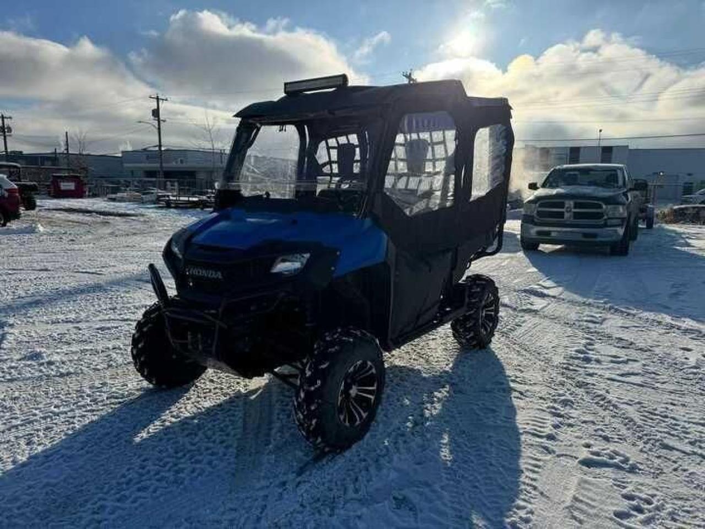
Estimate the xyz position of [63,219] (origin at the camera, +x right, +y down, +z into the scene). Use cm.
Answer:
(-1095, -172, 1903)

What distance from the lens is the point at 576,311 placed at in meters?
6.51

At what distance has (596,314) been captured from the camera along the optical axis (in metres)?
6.36

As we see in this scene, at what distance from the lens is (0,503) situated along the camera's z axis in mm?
2707

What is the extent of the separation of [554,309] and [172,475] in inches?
207

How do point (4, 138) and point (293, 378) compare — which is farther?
point (4, 138)

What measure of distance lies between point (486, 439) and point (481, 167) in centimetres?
243

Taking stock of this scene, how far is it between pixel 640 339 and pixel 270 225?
14.0 feet

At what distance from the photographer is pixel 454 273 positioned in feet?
15.0

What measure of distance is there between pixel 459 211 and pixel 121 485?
10.4 ft

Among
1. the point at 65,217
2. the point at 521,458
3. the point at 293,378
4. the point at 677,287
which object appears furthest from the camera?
the point at 65,217

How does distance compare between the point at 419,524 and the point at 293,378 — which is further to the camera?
the point at 293,378

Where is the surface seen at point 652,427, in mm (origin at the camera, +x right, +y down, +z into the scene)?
(2086, 1136, 3492)

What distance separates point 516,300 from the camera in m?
7.09

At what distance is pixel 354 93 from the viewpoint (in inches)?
147

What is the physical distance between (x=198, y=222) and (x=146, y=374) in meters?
1.25

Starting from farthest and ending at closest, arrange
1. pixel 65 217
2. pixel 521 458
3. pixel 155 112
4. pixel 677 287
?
pixel 155 112
pixel 65 217
pixel 677 287
pixel 521 458

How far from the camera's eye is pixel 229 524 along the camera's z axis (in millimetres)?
2539

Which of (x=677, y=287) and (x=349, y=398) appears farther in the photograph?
(x=677, y=287)

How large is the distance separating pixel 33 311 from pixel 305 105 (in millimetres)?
4736

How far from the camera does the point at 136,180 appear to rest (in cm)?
4212

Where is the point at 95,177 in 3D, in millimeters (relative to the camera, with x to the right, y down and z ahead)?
(-34620, -11738, 67500)

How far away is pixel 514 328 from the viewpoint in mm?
5816
